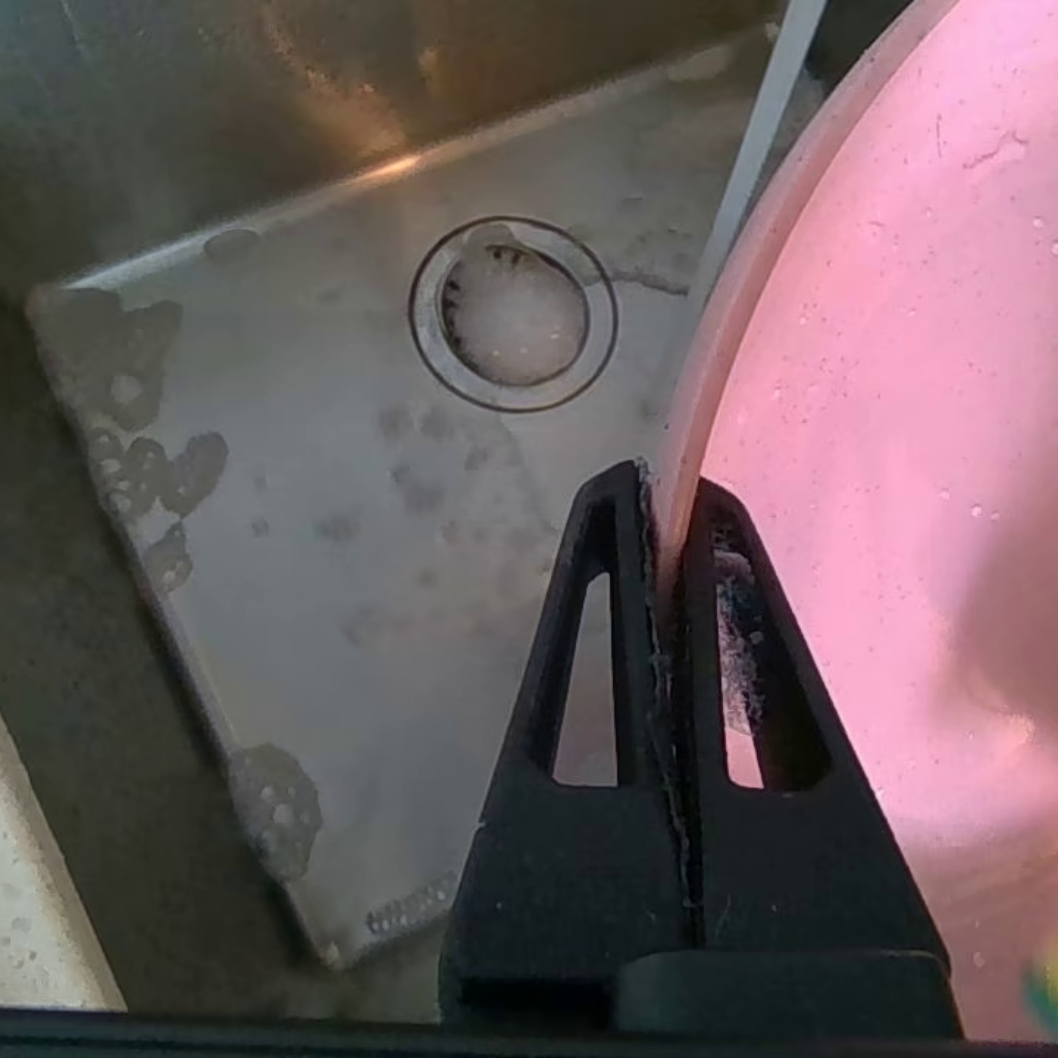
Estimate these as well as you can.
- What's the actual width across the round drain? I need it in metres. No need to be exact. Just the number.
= 0.12
